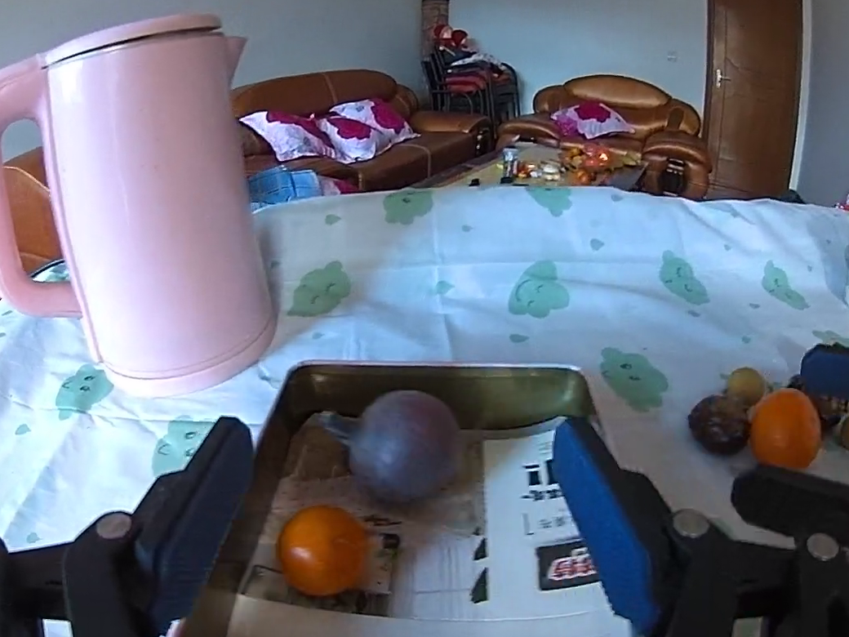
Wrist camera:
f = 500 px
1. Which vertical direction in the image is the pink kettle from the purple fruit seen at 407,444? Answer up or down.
up
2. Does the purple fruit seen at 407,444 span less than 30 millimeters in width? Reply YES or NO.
NO
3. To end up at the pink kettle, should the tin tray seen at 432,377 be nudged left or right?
left
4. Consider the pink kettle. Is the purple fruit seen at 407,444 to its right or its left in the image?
right
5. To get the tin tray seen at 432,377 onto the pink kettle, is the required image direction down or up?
up
